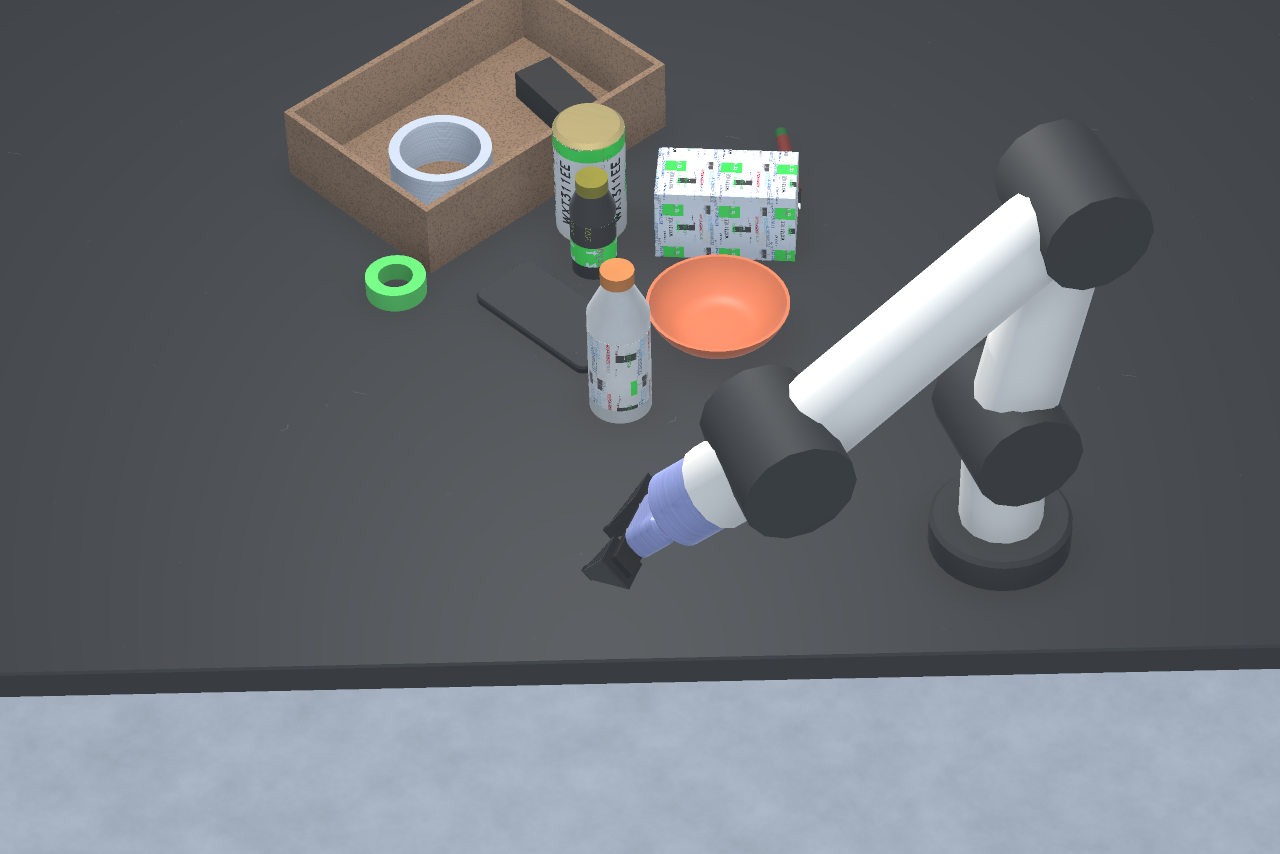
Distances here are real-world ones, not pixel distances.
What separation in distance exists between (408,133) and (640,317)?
40.0 centimetres

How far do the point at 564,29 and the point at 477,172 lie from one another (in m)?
0.227

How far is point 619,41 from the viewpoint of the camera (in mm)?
3733

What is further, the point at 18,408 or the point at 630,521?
the point at 18,408

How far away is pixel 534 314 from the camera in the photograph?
3558 mm

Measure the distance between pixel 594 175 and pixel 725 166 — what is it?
0.129 meters

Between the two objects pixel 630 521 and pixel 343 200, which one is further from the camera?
pixel 343 200

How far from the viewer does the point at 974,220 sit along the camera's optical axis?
3.653m

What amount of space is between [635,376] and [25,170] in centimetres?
67.9

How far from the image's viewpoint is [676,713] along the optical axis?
4102 mm

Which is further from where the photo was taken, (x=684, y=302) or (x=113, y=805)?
(x=113, y=805)

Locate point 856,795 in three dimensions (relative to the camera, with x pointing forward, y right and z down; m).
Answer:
(4.018, 0.221, 0.376)

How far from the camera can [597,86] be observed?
379.9 cm

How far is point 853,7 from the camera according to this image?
388.5 centimetres

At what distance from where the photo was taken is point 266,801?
4026 millimetres

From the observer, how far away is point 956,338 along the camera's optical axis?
10.052 feet

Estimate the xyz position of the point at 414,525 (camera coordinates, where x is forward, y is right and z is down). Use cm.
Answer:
(338.0, -19.4, 8.5)
